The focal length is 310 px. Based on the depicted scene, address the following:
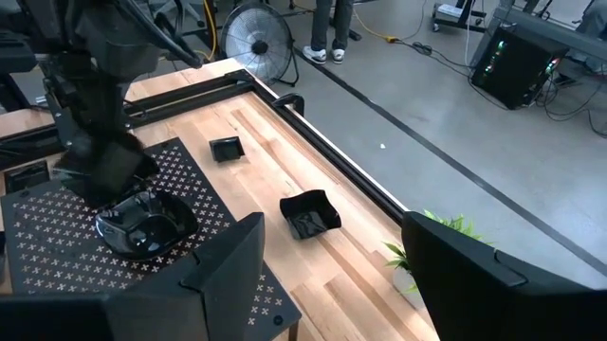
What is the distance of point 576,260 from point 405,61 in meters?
2.227

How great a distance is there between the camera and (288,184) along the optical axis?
2.000 ft

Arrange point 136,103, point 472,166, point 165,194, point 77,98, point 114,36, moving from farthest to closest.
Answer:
1. point 472,166
2. point 136,103
3. point 165,194
4. point 77,98
5. point 114,36

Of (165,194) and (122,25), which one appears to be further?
(165,194)

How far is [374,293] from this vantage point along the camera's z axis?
0.473 m

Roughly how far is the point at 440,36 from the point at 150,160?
4.053 m

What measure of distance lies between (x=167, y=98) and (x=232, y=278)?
0.769 meters

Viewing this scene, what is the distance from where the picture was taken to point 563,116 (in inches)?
105.53

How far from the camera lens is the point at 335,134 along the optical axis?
2.206 m

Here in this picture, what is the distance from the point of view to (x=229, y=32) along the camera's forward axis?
2.048 metres

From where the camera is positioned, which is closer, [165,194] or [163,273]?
[163,273]

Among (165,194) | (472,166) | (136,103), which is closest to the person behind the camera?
(165,194)

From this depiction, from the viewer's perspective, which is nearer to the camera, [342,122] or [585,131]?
[342,122]

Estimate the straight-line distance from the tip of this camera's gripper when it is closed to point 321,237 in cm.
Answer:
43.5

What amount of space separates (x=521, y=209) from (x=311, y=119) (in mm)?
1487

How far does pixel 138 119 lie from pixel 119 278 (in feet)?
1.553

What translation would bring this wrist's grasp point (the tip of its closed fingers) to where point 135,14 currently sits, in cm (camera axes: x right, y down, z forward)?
(-15.6, -14.9, 14.6)

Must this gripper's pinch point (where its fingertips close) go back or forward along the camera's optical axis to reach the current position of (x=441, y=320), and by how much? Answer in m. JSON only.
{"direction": "back", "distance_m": 0.027}

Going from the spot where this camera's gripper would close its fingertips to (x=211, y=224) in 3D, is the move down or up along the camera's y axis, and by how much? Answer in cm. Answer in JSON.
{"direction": "down", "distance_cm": 4.7}

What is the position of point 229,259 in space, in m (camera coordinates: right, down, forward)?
(-0.019, 0.021, 0.071)

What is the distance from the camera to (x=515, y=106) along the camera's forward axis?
2649 mm

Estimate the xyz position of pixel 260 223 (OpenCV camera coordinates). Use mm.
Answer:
(-16, 17, 99)

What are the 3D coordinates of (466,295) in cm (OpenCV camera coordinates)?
(3.7, 2.9, 7.1)

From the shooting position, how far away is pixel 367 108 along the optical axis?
97.17 inches

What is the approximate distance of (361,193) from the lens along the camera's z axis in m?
0.612

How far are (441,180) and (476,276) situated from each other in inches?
82.59

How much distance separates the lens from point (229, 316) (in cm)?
7.3
